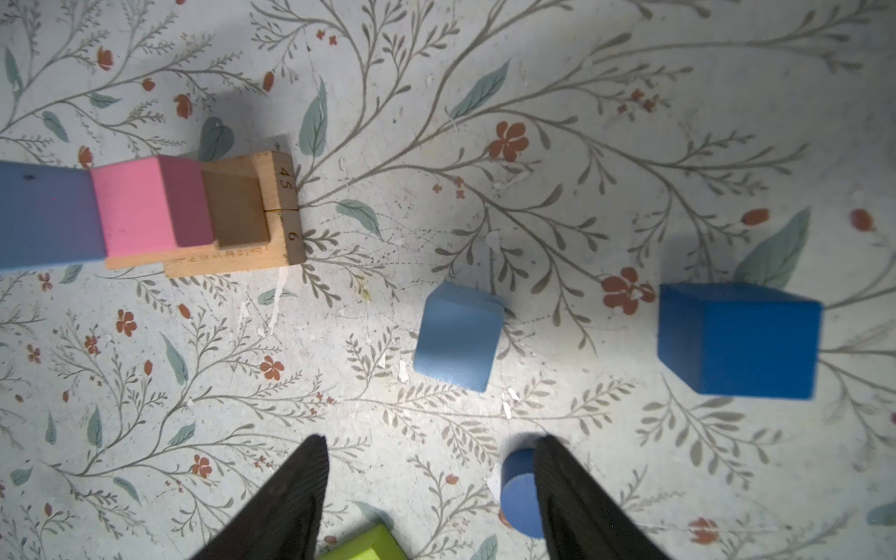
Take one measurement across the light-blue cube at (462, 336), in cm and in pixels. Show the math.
Actual span ≈ 2.9 cm
Edges: (421, 325), (497, 345)
Span in pixels = √((497 - 421)² + (345 - 325)²) = 79 px
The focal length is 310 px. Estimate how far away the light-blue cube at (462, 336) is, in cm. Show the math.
Distance from the camera = focal length × actual span / span in pixels = 310 × 2.9 / 79 = 11.4 cm
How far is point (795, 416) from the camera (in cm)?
12.2
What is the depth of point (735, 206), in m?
0.117
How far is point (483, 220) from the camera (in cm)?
13.8
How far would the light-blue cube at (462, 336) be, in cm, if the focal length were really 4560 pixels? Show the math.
Distance from the camera = focal length × actual span / span in pixels = 4560 × 2.9 / 79 = 167.4 cm
